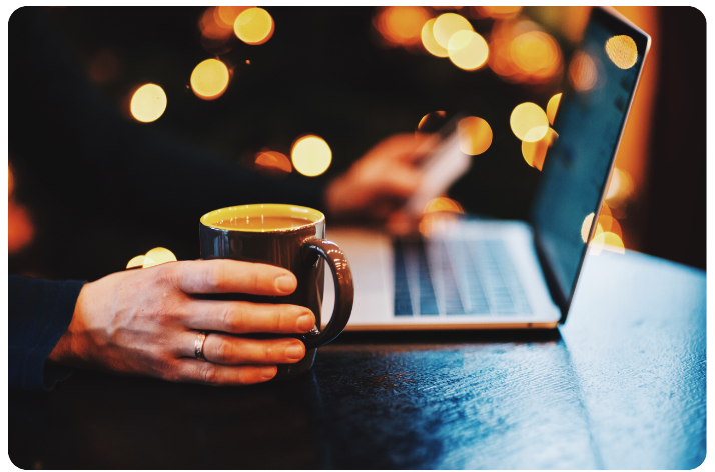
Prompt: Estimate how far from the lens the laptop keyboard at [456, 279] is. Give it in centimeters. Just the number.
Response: 51

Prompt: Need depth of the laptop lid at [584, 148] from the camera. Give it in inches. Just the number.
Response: 18

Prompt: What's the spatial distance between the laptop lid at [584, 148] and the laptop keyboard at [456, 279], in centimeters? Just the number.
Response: 14

